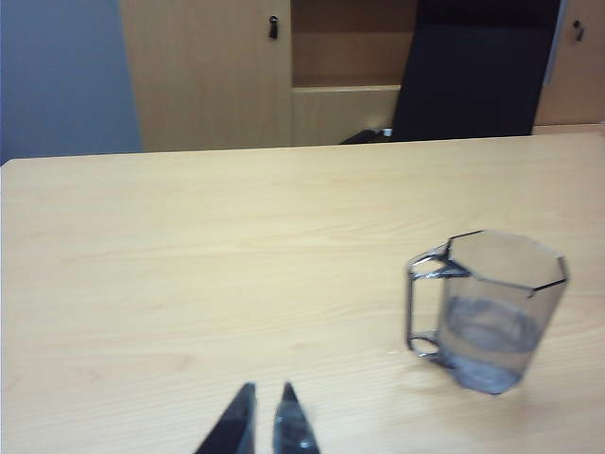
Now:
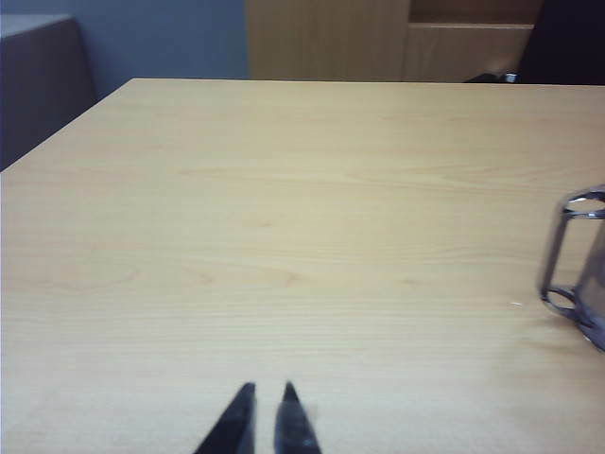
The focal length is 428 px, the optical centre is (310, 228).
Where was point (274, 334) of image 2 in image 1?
[169, 424]
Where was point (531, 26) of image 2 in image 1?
[398, 86]
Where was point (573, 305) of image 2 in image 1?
[435, 349]
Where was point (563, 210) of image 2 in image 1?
[409, 273]
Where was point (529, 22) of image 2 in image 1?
[396, 83]
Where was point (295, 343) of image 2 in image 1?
[190, 430]
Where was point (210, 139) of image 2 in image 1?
[97, 221]
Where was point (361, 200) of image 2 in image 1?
[253, 270]
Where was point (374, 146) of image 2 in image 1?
[264, 213]
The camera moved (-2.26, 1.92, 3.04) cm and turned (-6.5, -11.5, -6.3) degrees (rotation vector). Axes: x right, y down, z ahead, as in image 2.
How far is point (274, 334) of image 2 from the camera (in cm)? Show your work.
In image 1: (169, 424)
Lens distortion: small
With the camera's turn undone = (169, 424) rotated by (6.5, 11.5, 6.3) degrees = (247, 350)
Shift in x = 247 − 274 = -27 px
Pixels from centre = 247 − 310 = -63 px
Depth = (focal length × move right − pixels from centre × move ahead) / shift = (428 × (-2.26) − (-63) × 3.04) / (-27) = (-967.28 − (-191.52)) / (-27) = -775.76 / (-27) = 28.7 cm
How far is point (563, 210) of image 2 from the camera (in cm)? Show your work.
In image 1: (409, 273)
Lens distortion: small
With the camera's turn undone = (409, 273) rotated by (6.5, 11.5, 6.3) degrees = (501, 242)
Shift in x = 501 − 563 = -62 px
Pixels from centre = 501 − 310 = 191 px
Depth = (focal length × move right − pixels from centre × move ahead) / shift = (428 × (-2.26) − 191 × 3.04) / (-62) = (-967.28 − 580.64) / (-62) = -1547.92 / (-62) = 25.0 cm
